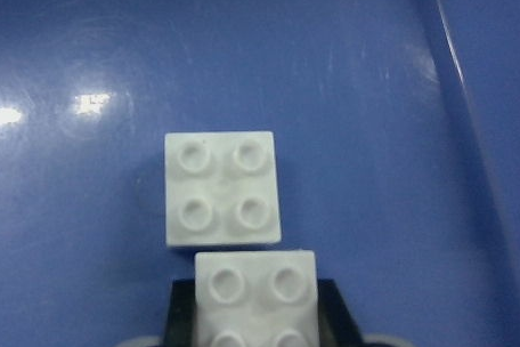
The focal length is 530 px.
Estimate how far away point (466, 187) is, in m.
0.175
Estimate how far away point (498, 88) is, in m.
0.173
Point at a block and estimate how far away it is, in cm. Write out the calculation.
Position in the image: (256, 327)
Endpoints: (196, 316), (317, 316)
Apparent size = 317 − 196 = 121 px
Actual size ≈ 3.0 cm
Depth = focal length × actual size ÷ apparent size = 530 × 3.0 ÷ 121 = 13.1 cm
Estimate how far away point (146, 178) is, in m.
0.170
